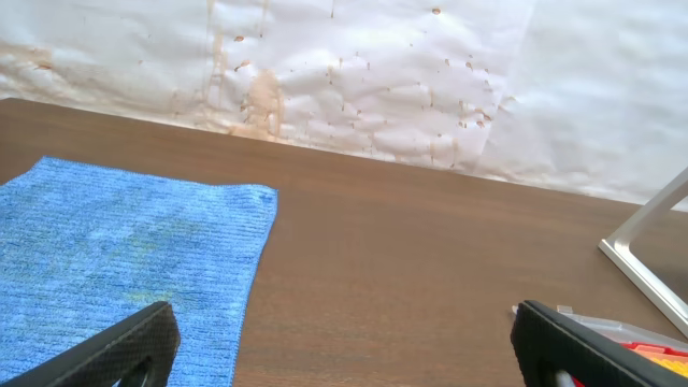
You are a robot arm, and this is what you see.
the blue cloth at pixel (123,240) left-right relation to gripper	left
forward reach from the gripper tips to the blue cloth at pixel (123,240) (metres)	0.20
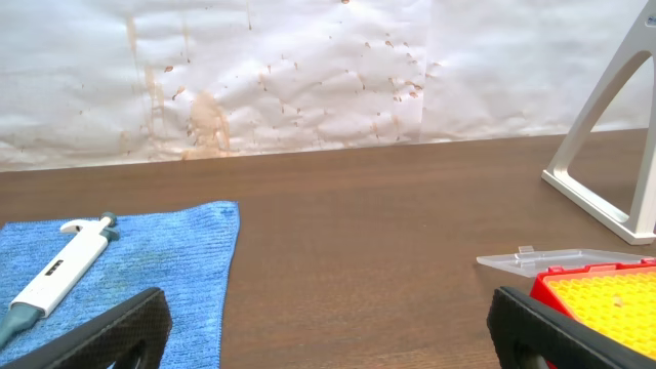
the blue cloth at pixel (171,252) left-right relation to gripper	left
forward reach from the gripper tips to the blue cloth at pixel (171,252) (metres)	0.22
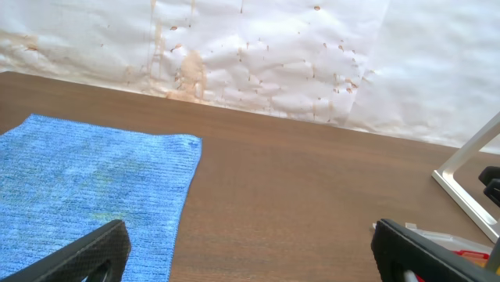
the blue cloth at pixel (89,175) left-right relation to gripper	left
forward reach from the gripper tips to the blue cloth at pixel (89,175) (metres)	0.20
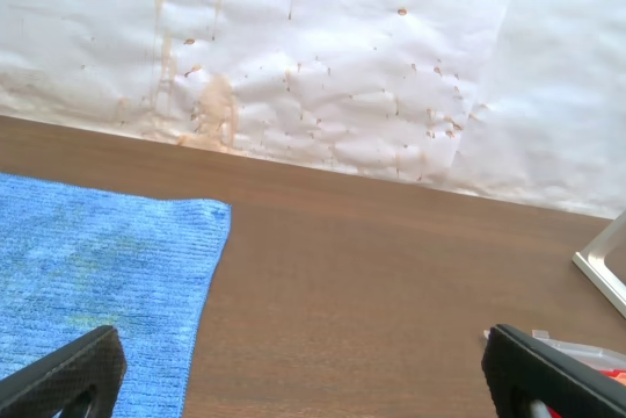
the blue cloth at pixel (64,259) left-right relation to gripper	left
forward reach from the gripper tips to the blue cloth at pixel (64,259) (metres)	0.20
